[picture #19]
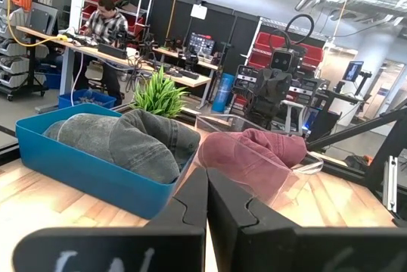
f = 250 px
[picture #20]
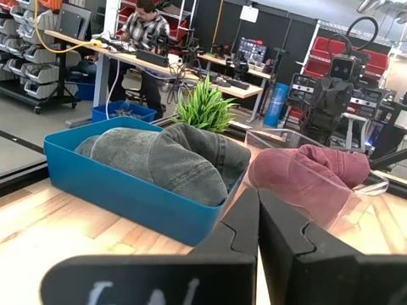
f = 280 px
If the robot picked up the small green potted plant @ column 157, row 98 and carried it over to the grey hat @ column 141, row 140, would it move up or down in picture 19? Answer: Down
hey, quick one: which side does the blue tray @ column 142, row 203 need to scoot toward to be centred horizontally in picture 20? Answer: Right
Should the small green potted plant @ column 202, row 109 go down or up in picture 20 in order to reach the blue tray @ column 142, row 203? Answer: Down
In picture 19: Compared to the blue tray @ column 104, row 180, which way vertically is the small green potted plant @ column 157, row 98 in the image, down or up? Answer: Up
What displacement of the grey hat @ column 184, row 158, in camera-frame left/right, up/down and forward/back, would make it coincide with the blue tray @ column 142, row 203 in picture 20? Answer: Left by 50 mm, down by 56 mm and back by 12 mm
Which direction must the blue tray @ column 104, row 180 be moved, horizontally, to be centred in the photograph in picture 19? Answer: Right
